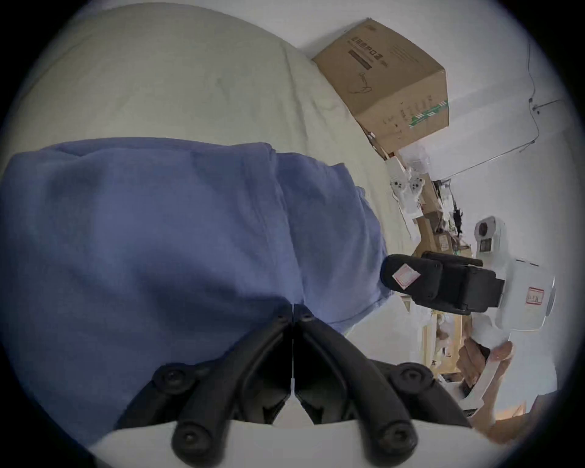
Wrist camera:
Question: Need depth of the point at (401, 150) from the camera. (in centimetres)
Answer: 104.9 cm

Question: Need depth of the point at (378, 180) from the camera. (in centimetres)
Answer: 45.9 cm

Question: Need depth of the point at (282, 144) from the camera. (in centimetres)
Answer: 19.4 cm

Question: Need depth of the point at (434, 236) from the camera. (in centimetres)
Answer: 119.5 cm

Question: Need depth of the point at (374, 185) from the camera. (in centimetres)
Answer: 40.1 cm

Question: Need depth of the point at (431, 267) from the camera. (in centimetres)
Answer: 11.5 cm

